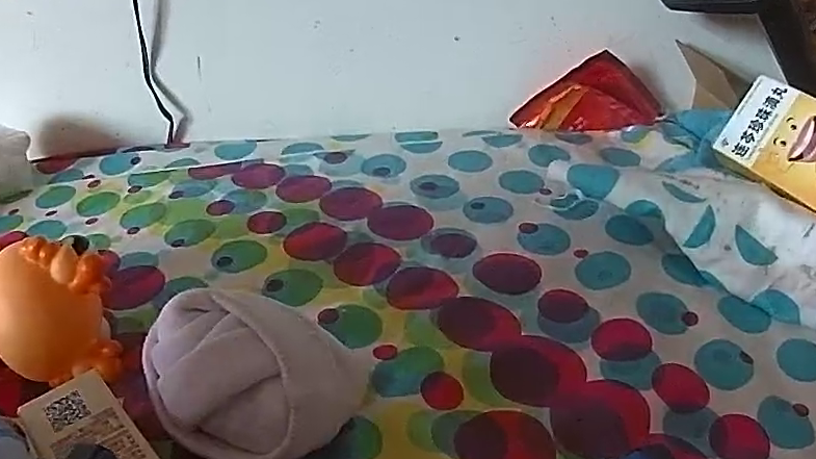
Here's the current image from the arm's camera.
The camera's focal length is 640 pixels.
width of the rolled grey sock: 2.4 inches
depth at the orange rubber toy: 7.6 inches
the rolled grey sock distance from viewpoint: 6.7 inches
the rolled grey sock near (249, 387) to the orange rubber toy near (31, 304) dist: 3.4 inches
